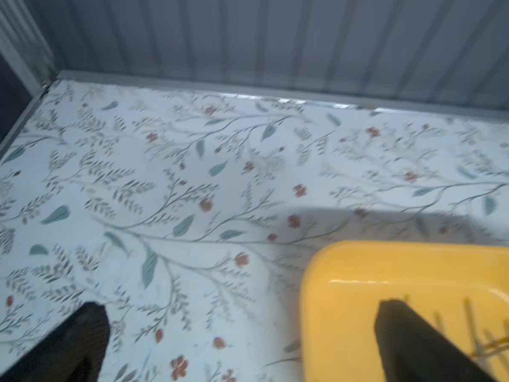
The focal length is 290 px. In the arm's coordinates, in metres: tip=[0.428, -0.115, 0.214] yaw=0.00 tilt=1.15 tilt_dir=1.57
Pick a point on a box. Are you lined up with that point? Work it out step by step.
Box: pixel (339, 318)
Where the gripper would land if lowered straight down: (241, 368)
Offset right in the image: about 0.095 m
Offset up in the image: about 0.036 m
Image right, in the arm's axes = (cos(yaw), sin(yaw)) = (cos(0.00), sin(0.00)) = (1.000, 0.000)
Image up, in the arm's axes = (-sin(yaw), cos(yaw)) = (0.000, 1.000)
Move = offset right * image right + offset up * image up = 0.095 * (1.000, 0.000) + 0.036 * (0.000, 1.000) = (0.095, 0.036) m
New position = tip + move = (0.428, -0.115) + (0.095, 0.036) = (0.523, -0.079) m
Length of the move = sqrt(0.095^2 + 0.036^2) = 0.102 m
Lined up (within 0.02 m)? 0.102 >= 0.02, so no
